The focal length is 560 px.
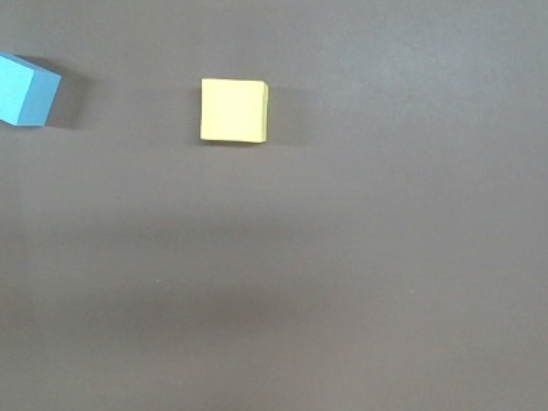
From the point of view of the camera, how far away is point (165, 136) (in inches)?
25.17

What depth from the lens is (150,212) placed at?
2.140 feet

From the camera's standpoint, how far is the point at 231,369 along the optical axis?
0.671 m

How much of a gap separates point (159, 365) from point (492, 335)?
40.2 cm

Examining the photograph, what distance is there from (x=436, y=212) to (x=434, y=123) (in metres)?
0.100

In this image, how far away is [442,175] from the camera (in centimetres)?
61.9

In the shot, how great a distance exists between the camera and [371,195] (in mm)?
629

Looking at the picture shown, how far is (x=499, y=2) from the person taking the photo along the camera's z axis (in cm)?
59.0

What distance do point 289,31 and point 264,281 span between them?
28.2cm

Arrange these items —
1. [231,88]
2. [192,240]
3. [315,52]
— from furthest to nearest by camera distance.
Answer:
[192,240]
[315,52]
[231,88]

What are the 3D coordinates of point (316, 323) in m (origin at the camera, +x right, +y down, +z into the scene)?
(0.051, 0.140, 0.655)

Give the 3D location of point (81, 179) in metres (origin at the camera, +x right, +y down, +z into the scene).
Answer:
(-0.217, -0.029, 0.654)

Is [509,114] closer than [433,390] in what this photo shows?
Yes

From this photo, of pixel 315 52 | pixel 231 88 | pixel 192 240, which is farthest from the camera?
pixel 192 240

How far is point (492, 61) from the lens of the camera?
59.8cm

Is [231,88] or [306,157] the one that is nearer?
[231,88]

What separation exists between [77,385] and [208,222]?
263mm

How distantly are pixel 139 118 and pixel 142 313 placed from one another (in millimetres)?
226

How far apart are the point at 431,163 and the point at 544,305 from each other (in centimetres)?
21.7

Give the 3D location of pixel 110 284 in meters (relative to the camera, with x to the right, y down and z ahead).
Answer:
(-0.191, 0.094, 0.669)

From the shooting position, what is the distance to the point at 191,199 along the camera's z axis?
647 mm

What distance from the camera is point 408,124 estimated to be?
0.615m

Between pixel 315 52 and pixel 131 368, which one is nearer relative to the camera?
pixel 315 52
